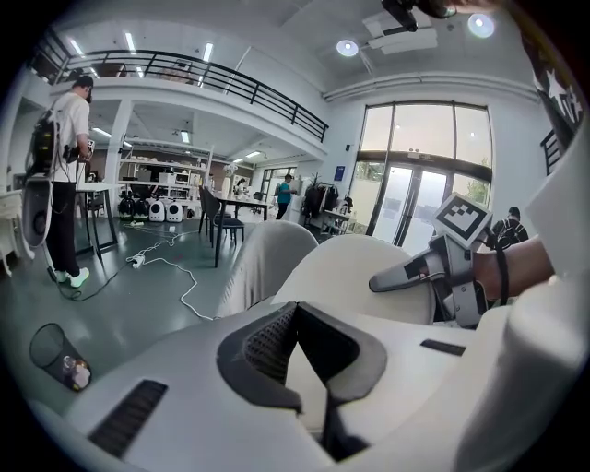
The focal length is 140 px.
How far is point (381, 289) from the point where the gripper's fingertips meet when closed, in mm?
125

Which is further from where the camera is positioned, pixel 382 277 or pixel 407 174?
pixel 407 174

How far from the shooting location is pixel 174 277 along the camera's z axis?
3.280 ft

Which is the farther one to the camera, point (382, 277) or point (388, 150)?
point (388, 150)

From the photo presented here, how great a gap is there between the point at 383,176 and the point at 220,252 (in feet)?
12.862

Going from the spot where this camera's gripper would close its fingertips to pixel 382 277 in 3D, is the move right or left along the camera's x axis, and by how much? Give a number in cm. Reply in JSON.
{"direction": "right", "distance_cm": 11.1}

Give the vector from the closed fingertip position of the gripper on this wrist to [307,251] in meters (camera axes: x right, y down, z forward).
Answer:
(0.039, 0.007, 0.402)

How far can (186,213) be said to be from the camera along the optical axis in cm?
266.4

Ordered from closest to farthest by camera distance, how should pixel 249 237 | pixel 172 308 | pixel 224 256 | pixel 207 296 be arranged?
pixel 249 237
pixel 172 308
pixel 207 296
pixel 224 256

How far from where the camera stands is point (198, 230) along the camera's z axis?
225.6 cm

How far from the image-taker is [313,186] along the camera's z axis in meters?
3.774

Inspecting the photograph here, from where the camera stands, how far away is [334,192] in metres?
3.729

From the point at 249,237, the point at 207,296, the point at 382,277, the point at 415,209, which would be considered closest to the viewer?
the point at 382,277

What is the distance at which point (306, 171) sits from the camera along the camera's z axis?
15.575 ft

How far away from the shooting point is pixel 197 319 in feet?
2.348

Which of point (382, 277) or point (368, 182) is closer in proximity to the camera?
point (382, 277)

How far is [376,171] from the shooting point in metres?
3.242

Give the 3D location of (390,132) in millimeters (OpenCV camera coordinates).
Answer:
(2574, -2776, 2801)

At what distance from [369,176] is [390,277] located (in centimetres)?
412.1

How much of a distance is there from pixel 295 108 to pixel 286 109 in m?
0.296

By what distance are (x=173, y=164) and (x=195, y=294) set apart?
2.731 m

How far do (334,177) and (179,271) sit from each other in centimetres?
418.4

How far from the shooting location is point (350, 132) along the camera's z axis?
3439 millimetres

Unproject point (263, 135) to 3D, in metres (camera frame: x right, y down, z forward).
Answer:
(-0.917, -2.872, 3.480)

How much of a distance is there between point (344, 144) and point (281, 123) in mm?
1940

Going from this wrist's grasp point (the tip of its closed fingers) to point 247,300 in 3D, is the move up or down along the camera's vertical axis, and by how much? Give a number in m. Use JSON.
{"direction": "down", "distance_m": 0.137}

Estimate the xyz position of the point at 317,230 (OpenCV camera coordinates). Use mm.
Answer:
(689, -152, 4182)
